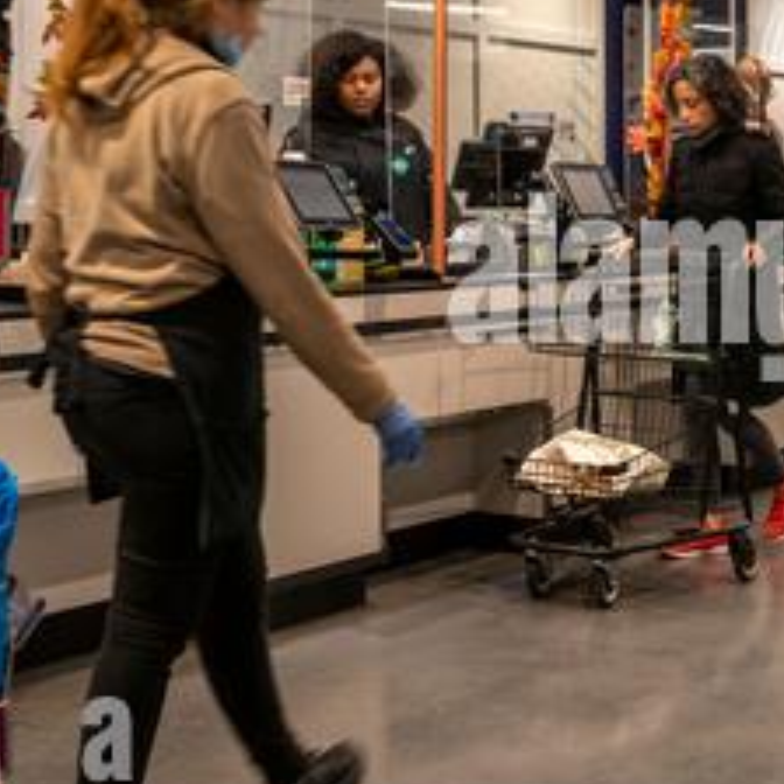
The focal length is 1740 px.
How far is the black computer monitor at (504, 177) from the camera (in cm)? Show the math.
Endpoints: (452, 173), (542, 173)
True span: about 32.0 cm
Apparent span = 542 - 452 = 90 px
Depth = focal length * true span / apparent span = 1740 * 32.0 / 90 = 618.7 cm
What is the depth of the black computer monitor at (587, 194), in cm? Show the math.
Endpoints: (550, 166), (622, 219)
True span: about 31.4 cm
Apparent span = sqrt((622 - 550)^2 + (219 - 166)^2) = 89 px
Depth = focal length * true span / apparent span = 1740 * 31.4 / 89 = 613.9 cm
